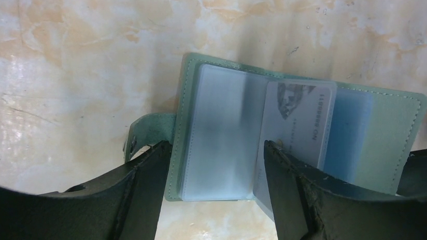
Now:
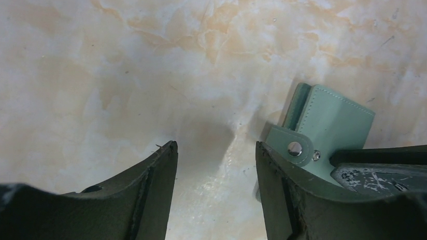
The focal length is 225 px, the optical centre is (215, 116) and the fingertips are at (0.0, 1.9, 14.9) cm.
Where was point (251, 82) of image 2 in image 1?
[122, 74]
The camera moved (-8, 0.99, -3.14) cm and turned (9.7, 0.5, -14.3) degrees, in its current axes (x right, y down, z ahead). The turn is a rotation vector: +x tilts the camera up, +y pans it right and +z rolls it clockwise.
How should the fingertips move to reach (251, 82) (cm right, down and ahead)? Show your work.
In image 1: (122, 74)
Lens distortion: small
With the camera's turn undone = (122, 74) rotated by (-9.7, -0.5, 14.3) degrees = (130, 91)
Parallax in x = 130 - 251 = -121 px
Pixels from centre = 130 - 215 = -85 px
Depth = (focal length * move right - pixels from centre * move ahead) / parallax = (225 * (-8) - (-85) * (-3.14)) / (-121) = (-1800 - 266.9) / (-121) = -2066.9 / (-121) = 17.1 cm
Right of the camera = (x - centre x) * depth / focal length = (251 - 215) * 17.1 / 225 = 2.7 cm
Down from the camera = (y - centre y) * depth / focal length = (82 - 116) * 17.1 / 225 = -2.6 cm
From the fingertips = (right, down, depth) - fingertips = (2.7, -2.6, 17.1) - (0.0, 1.9, 14.9) = (2.7, -4.5, 2.2) cm
Is that point where the fingertips would close? no
